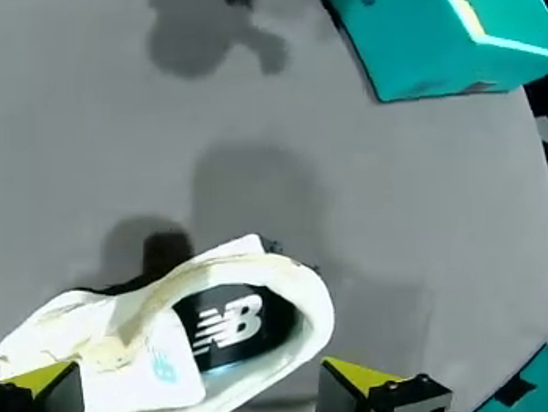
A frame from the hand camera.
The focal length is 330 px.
How far apart are the spot at <162, 51> and the spot at <357, 170> in real space, point to point, in cm? Just the number. -> 20.8
Work out which of the spot at <168, 216> and the spot at <357, 170> is closer to the camera. -> spot at <168, 216>
So how far away from us is the spot at <162, 51> in this picture, in cm? Just the number. -> 27.1
The spot at <98, 13> — depth, in cm? Just the number. -> 25.9
Are the camera and the spot at <52, 379> separated by more than 4 cm? (yes/no) -> yes
The spot at <460, 309> vs the spot at <69, 131>, which is nearer the lens? -> spot at <69, 131>
How far apart, point to point, are the spot at <98, 13> and the spot at <52, 379>, in cm? Just the number. -> 32.7
